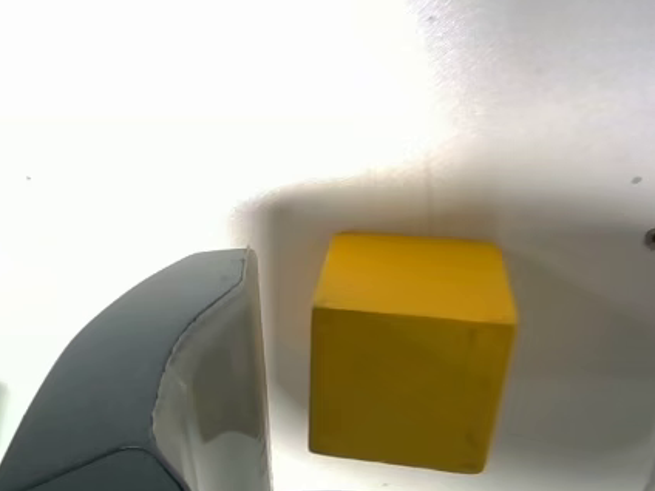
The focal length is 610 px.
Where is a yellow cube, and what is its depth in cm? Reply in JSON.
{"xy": [414, 314], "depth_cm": 11.9}
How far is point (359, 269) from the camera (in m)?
0.136
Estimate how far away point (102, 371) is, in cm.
8.8
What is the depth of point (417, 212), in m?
0.148
